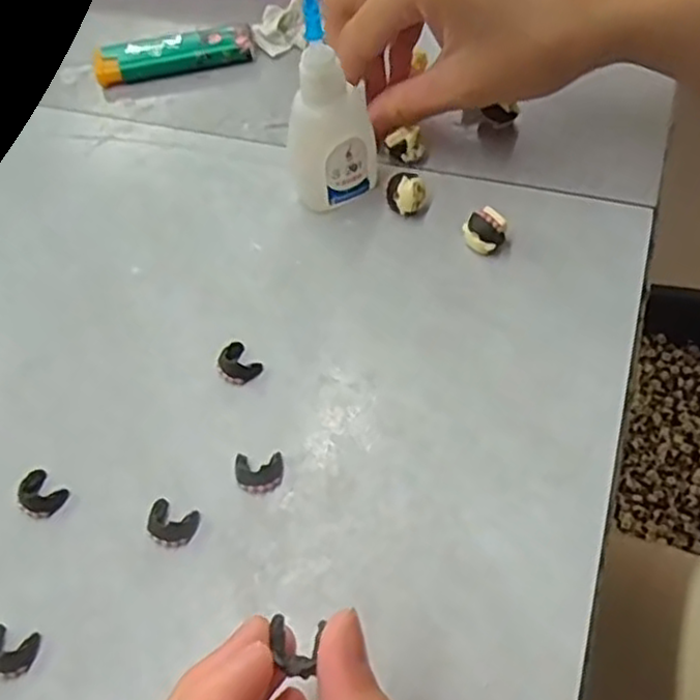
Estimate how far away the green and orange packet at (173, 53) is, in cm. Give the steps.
Edge pixels: (94, 69), (252, 41)
Real span: about 8.2 cm
Apparent span = sqrt((252 - 94)^2 + (69 - 41)^2) = 160 px
Focal length: about 740 px
Depth = focal length * real span / apparent span = 740 * 8.2 / 160 = 37.9 cm
